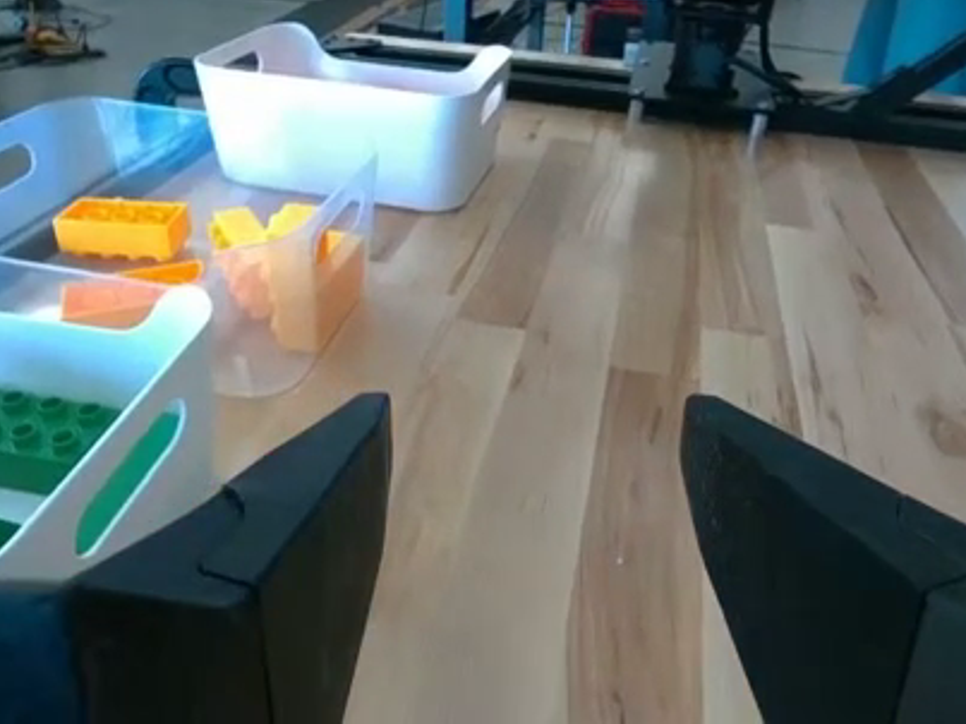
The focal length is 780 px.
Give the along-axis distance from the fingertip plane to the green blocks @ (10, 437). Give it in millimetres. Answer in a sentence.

The fingertips would draw level with the green blocks @ (10, 437) after a forward move of 152 millimetres.

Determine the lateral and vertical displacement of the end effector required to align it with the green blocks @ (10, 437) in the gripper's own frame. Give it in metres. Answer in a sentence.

The alignment correction needed for the green blocks @ (10, 437) in gripper coordinates is 0.183 metres left and 0.089 metres down.

